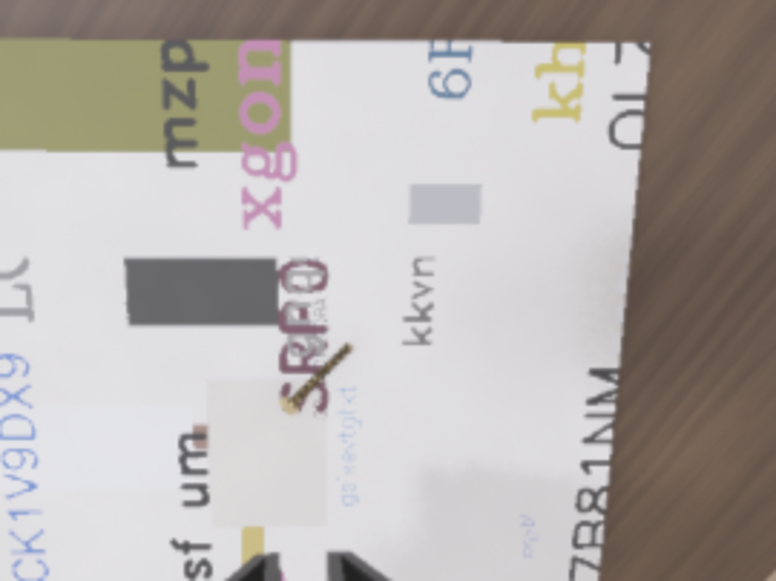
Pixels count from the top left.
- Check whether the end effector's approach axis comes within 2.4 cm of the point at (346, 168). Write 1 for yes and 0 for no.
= 0
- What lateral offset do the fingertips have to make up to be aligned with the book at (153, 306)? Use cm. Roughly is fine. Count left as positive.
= 4
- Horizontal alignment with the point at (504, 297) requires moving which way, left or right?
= right
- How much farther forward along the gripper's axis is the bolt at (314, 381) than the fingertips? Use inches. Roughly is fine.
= 4
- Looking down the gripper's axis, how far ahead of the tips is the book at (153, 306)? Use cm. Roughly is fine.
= 10
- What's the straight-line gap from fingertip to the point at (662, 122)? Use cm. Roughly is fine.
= 16
